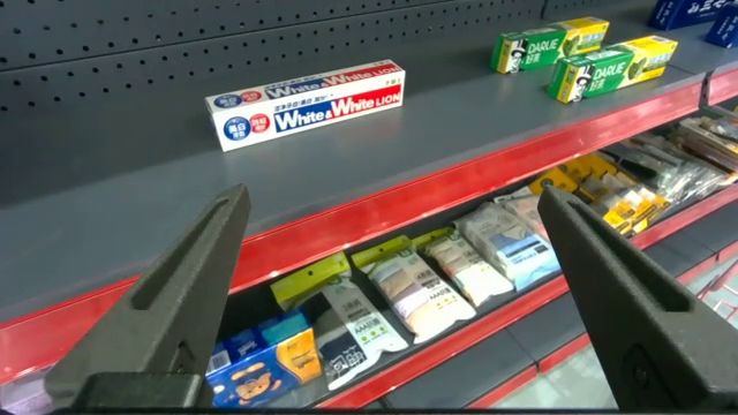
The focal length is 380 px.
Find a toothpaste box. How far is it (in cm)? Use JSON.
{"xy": [262, 113], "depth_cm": 38.0}
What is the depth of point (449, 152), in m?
0.378
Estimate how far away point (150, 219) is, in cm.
31.6
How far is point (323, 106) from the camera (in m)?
0.408
